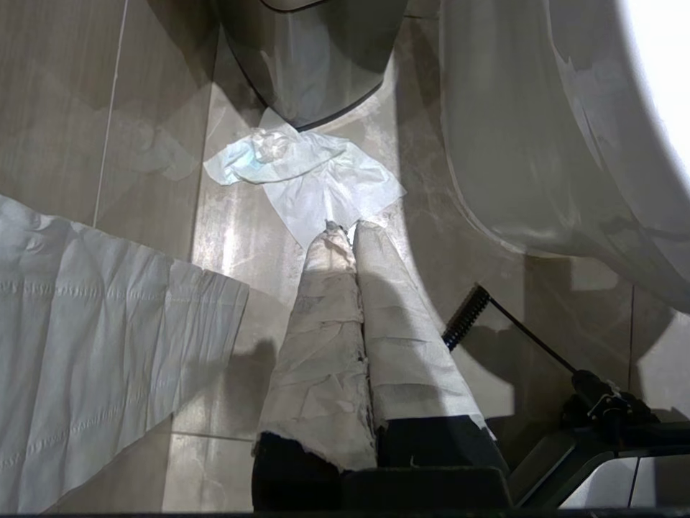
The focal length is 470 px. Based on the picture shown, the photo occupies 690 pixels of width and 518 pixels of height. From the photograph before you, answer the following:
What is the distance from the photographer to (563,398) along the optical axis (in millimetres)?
666

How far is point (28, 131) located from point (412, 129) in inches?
20.41

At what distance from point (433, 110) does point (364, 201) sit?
172 millimetres

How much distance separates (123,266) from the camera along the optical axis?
0.199 metres

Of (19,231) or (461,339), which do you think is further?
(461,339)

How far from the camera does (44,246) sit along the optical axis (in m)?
0.138

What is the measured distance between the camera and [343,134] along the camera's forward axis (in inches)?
26.64

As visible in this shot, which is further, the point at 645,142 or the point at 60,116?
the point at 60,116

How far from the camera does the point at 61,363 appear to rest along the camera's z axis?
157 millimetres

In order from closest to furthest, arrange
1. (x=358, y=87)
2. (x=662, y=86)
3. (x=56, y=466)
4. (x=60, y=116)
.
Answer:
(x=56, y=466), (x=662, y=86), (x=60, y=116), (x=358, y=87)

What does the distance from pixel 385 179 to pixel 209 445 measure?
17.47 inches

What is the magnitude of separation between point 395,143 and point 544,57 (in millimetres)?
334

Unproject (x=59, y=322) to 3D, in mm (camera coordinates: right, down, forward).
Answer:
(-99, 22, 152)

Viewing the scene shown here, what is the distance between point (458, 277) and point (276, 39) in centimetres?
39.7

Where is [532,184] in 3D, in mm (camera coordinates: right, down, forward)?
(216, -86, 554)

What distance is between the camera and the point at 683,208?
0.245 meters

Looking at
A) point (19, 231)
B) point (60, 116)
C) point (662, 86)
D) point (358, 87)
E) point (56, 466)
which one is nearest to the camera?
point (19, 231)

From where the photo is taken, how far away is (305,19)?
413mm

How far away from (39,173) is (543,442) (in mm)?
492

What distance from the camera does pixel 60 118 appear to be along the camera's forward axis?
30.8 cm

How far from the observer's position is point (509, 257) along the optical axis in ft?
2.232

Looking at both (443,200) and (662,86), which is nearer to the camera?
(662,86)

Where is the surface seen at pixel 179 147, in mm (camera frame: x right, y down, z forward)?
(-203, -136, 553)
